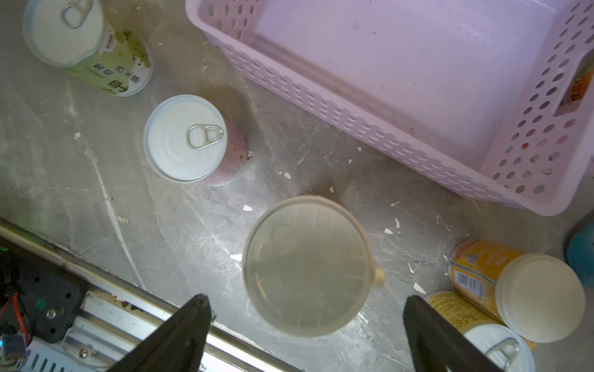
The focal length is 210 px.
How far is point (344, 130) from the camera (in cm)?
24.1
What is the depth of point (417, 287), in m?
0.24
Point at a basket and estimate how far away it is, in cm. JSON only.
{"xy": [444, 80], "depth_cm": 25.0}
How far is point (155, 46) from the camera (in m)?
0.25
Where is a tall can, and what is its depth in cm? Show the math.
Location: (527, 288)
Endpoints: (496, 317), (537, 253)
Span in the image = sqrt((537 - 496)^2 + (317 - 253)^2) = 76 px
Actual span: about 6.1 cm
Depth = focal length * actual span / span in the image = 210 * 6.1 / 76 = 16.9 cm
